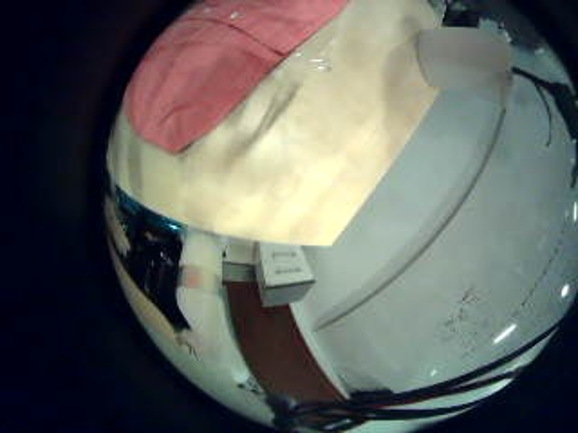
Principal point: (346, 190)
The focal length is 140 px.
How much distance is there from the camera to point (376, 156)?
30.2 cm

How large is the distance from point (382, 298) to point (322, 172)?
0.818 metres

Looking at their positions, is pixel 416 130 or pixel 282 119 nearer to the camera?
pixel 282 119

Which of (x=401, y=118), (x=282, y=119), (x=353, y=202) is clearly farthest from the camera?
(x=353, y=202)

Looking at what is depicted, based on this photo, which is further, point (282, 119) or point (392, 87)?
point (392, 87)

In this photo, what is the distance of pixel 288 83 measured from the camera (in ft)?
0.483

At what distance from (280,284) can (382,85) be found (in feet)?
3.809

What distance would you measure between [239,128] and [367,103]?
0.215 meters

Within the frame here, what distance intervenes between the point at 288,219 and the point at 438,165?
2.457 ft

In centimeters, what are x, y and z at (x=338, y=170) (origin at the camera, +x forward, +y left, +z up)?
(27.3, 1.6, 4.1)

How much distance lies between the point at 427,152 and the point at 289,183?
2.484ft

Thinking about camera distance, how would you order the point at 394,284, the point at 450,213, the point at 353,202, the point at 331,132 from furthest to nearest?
the point at 394,284 → the point at 450,213 → the point at 353,202 → the point at 331,132

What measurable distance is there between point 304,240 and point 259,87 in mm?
340

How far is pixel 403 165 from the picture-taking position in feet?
2.551

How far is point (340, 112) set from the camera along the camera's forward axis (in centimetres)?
20.8

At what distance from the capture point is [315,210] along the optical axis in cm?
29.8

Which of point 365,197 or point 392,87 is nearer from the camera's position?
point 392,87

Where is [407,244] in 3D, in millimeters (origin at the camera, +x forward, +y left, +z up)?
(662, -327, -290)

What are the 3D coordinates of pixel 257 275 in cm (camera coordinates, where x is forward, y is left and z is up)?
(101.3, 85.6, -81.2)

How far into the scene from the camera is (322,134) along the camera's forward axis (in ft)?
0.706

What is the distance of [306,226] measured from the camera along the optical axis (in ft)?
1.020

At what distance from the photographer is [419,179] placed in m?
0.696

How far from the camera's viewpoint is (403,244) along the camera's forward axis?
0.674 metres
